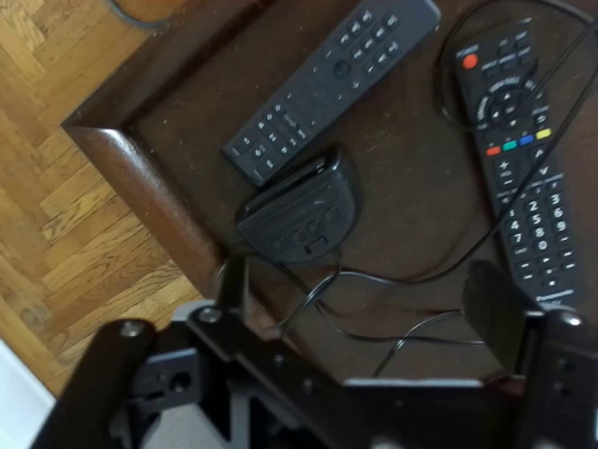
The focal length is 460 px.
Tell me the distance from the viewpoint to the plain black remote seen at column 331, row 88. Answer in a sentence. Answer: That's 0.325 metres.
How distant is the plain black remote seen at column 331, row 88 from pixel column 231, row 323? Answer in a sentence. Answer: My estimate is 0.247 metres.
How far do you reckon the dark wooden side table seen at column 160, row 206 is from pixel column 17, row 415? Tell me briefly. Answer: About 1.290 metres, straight-line.
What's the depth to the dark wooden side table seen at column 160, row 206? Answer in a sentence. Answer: I'd say 0.371 metres.
